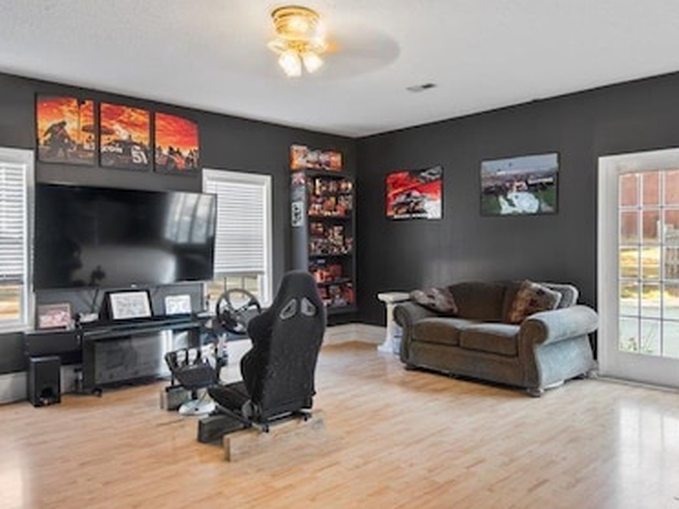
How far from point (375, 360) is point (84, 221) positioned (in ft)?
10.7

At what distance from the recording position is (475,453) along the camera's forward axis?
3.46 metres

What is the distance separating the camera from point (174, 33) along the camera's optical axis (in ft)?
12.9

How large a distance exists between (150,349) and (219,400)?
1852mm

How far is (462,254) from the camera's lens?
21.5 ft

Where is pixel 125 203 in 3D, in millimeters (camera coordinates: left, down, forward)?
(1992, -483, 5349)

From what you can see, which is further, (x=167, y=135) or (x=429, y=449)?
(x=167, y=135)

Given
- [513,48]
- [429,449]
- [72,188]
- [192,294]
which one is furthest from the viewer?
[192,294]

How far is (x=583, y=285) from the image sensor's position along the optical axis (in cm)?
542

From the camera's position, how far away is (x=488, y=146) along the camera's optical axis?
6251 mm

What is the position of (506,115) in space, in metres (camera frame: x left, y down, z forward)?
(-1.84, -1.53, 6.07)

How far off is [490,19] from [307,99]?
8.13ft

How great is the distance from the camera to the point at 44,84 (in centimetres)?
511

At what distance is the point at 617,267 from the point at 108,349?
470cm

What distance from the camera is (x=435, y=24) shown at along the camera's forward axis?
373 cm

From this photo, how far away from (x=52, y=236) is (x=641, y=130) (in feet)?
17.4

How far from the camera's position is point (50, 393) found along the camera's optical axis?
15.6ft

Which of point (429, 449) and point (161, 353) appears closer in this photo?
point (429, 449)

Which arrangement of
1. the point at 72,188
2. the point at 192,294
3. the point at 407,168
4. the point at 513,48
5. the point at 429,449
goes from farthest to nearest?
1. the point at 407,168
2. the point at 192,294
3. the point at 72,188
4. the point at 513,48
5. the point at 429,449

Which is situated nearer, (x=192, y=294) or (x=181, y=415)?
(x=181, y=415)

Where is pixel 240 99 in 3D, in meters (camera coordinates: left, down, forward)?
(1.00, -1.58, 5.72)

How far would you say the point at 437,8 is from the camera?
3.46 m

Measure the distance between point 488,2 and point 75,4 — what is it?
8.25ft
